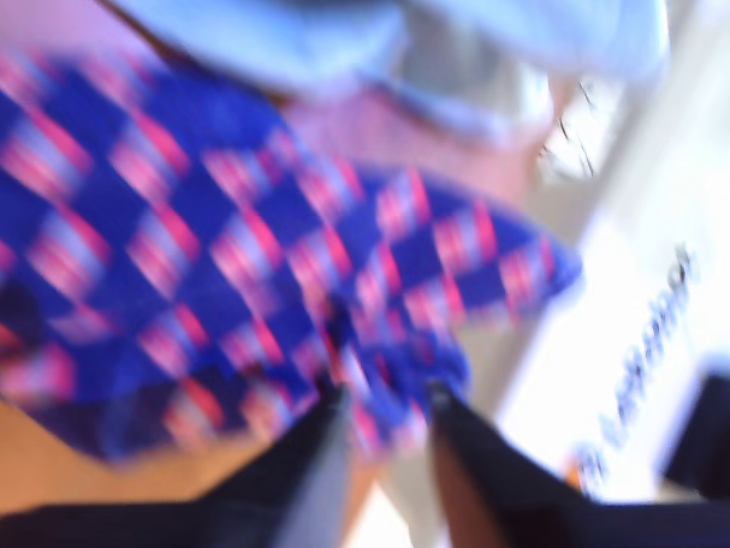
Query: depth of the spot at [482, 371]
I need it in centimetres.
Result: about 27.8 cm
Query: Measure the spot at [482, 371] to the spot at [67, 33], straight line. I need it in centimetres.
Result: about 23.0 cm
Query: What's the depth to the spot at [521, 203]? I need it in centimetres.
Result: about 27.8 cm
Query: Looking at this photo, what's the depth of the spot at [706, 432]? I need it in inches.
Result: about 12.8 in
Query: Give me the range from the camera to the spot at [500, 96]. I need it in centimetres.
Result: about 26.7 cm
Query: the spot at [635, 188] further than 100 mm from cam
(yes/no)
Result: yes
